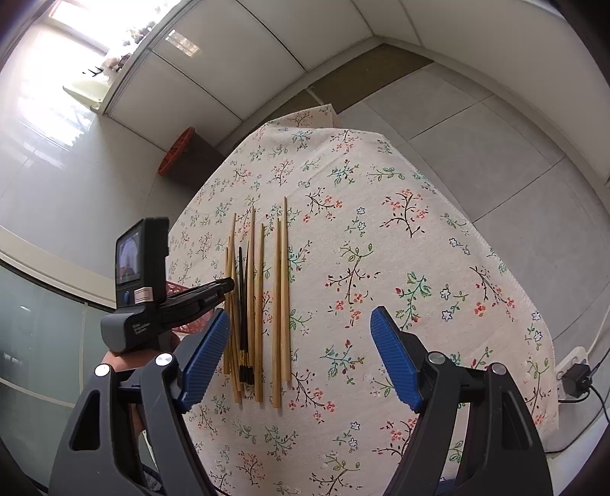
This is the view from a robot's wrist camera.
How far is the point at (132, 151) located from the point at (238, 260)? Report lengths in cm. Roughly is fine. 98 cm.
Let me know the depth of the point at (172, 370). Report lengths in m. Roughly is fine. 0.07 m.
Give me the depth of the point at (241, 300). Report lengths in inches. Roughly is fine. 12 in.
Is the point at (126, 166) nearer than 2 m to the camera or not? Yes.
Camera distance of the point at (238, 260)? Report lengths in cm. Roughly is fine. 35 cm.
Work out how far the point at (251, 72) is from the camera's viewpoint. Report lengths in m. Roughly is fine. 0.82 m.
